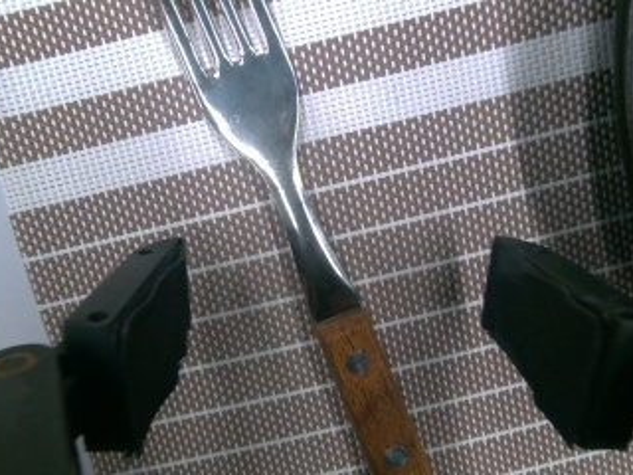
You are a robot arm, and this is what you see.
How far is pixel (74, 20) located from pixel (562, 402)? Answer in cm. Answer: 12.9
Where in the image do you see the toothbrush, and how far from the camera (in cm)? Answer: can't see any toothbrush
Tell me the distance from the viewpoint to the striped mat at pixel (473, 149). Answer in cm. Answer: 10.9
